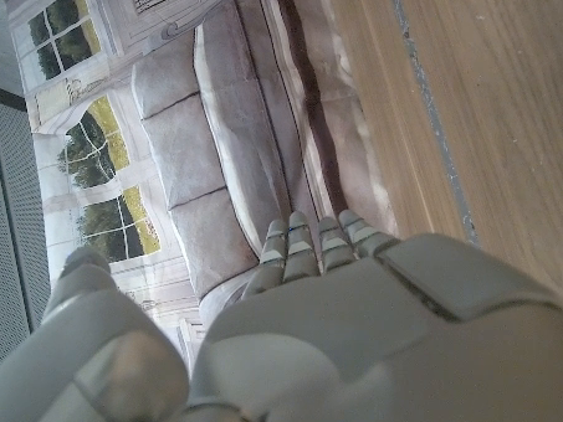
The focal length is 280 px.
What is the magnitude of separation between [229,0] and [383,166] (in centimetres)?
44.9

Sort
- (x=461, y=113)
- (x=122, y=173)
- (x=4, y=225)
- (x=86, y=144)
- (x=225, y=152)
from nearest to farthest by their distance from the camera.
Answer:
(x=461, y=113)
(x=225, y=152)
(x=122, y=173)
(x=86, y=144)
(x=4, y=225)

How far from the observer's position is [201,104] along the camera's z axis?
556mm

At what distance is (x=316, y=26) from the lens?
0.58m

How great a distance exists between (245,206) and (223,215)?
0.160 ft

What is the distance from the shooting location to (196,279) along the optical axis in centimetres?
57.7

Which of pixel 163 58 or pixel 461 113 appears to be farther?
pixel 163 58

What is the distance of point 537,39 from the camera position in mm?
163

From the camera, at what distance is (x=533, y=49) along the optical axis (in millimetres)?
167

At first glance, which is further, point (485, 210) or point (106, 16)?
point (106, 16)

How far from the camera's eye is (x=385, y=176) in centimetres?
53.0

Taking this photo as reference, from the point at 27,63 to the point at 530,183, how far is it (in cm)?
105.9

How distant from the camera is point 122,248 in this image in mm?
663

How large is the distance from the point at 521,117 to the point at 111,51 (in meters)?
0.83

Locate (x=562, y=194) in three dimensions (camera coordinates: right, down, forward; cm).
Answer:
(16.7, -0.9, 17.5)

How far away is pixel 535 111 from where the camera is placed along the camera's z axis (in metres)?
0.18

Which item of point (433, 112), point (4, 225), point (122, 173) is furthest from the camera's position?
point (4, 225)

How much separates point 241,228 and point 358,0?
39.9 cm

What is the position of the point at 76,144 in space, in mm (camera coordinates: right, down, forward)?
(-521, -155, 681)

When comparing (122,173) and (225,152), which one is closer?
(225,152)

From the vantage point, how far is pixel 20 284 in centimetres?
121.2

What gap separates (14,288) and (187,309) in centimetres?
115.8

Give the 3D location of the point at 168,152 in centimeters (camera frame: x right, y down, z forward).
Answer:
(-24.3, -11.6, 58.3)
